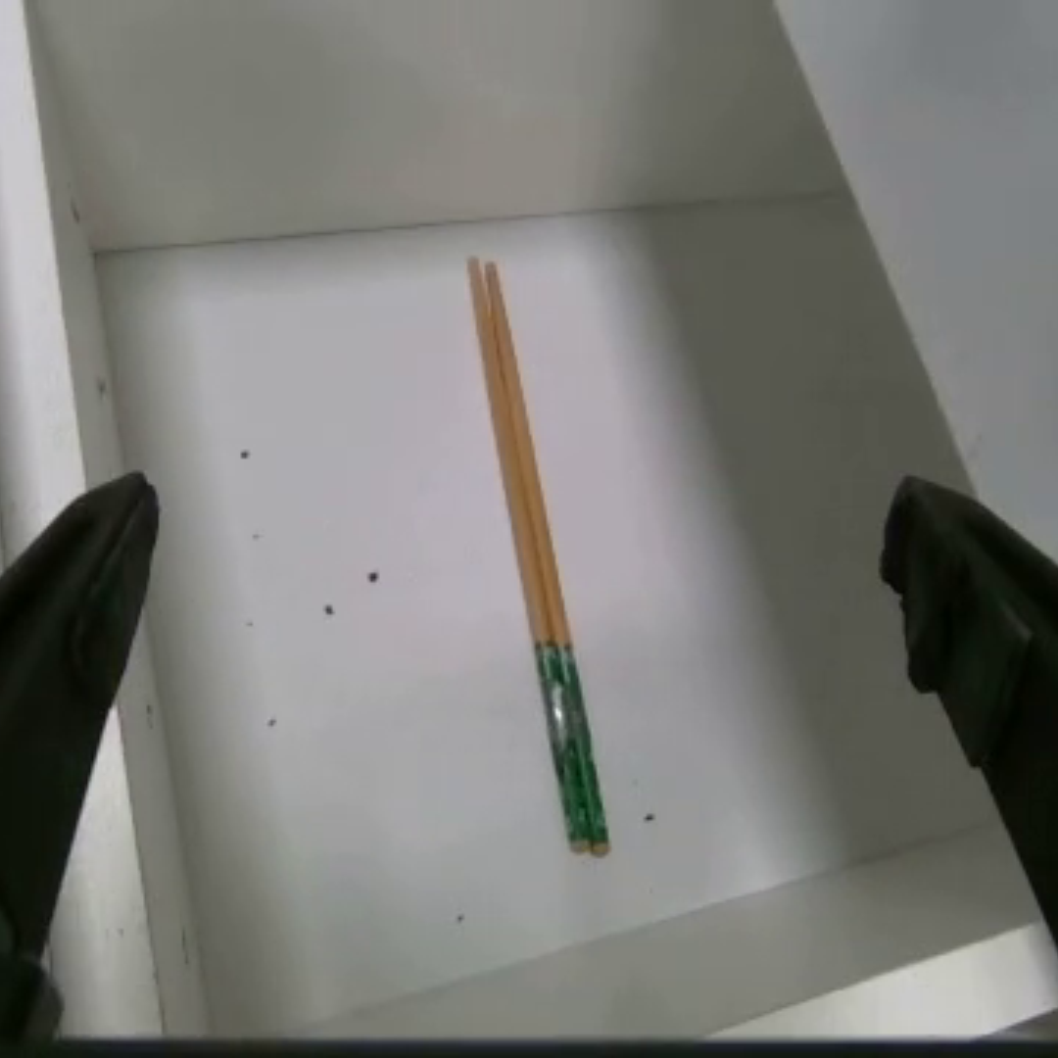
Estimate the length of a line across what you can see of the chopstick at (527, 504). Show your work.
Physical span ≈ 22.3 cm
Edges: (485, 269), (590, 850)
Span in the image = √((590 − 485)² + (850 − 269)²) = 590 px
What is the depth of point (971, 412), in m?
0.199
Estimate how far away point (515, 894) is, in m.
0.312
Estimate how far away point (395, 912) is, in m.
0.308
